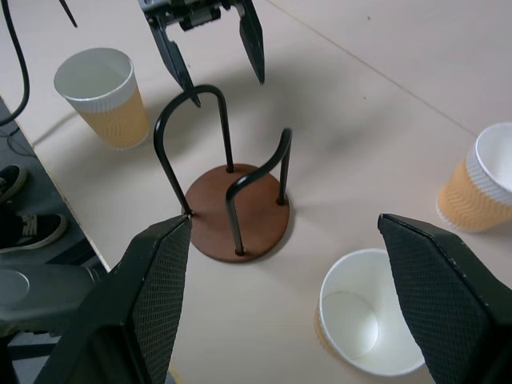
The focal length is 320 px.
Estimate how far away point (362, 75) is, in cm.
41.2
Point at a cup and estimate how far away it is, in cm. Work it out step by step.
Position in the image: (94, 79)
Edge pixels: (84, 119), (133, 73)
Apparent size = √((133 - 84)² + (119 - 73)²) = 67 px
True size ≈ 6.5 cm
Distance from the camera = focal length × true size / apparent size = 320 × 6.5 / 67 = 31.0 cm
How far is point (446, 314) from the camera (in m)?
0.069
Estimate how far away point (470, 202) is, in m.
0.272
